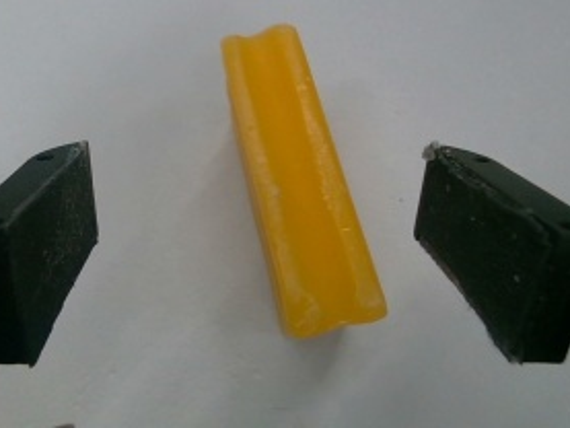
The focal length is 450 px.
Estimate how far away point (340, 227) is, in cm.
13.8
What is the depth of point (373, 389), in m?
0.185
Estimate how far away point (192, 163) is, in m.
0.224
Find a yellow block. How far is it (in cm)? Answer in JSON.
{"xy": [324, 276], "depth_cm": 13.4}
